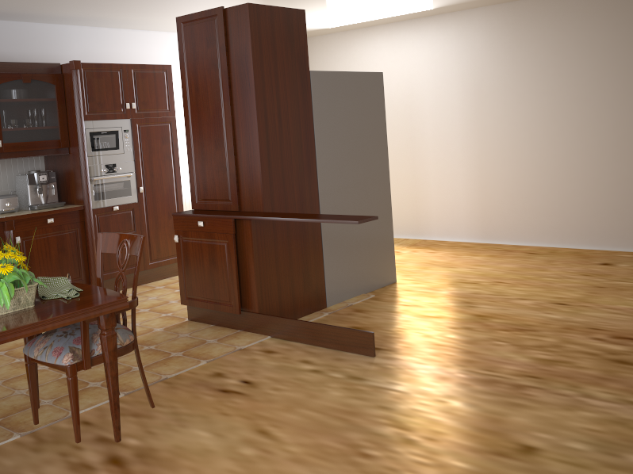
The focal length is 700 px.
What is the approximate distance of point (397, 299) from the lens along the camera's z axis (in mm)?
5389

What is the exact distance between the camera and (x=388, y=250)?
5836 mm

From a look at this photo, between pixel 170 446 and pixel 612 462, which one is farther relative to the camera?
pixel 170 446

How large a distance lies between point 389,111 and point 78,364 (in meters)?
5.75

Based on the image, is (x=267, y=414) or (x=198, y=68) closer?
(x=267, y=414)

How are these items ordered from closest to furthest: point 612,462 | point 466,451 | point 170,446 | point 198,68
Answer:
1. point 612,462
2. point 466,451
3. point 170,446
4. point 198,68

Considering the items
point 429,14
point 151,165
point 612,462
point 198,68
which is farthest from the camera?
point 429,14

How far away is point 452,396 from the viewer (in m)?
3.49

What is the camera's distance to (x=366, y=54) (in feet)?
26.2

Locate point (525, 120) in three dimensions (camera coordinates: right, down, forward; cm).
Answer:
(209, -117, 688)

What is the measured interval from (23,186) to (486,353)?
4.07m

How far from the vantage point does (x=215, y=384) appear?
3.91 metres

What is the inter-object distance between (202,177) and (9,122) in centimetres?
182

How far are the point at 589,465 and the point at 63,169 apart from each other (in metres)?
4.94

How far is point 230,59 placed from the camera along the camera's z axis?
15.4 ft

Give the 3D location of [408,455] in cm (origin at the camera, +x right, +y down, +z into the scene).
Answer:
(38, 88, 294)

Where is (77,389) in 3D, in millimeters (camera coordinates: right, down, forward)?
(-920, 583, 2800)

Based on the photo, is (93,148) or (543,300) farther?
(93,148)

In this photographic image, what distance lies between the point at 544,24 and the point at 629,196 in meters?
1.83

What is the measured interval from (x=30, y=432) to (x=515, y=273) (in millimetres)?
3928

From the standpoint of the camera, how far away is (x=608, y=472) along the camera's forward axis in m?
2.68

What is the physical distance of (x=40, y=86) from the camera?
19.0 ft

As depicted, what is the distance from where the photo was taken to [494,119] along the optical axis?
7.09 metres
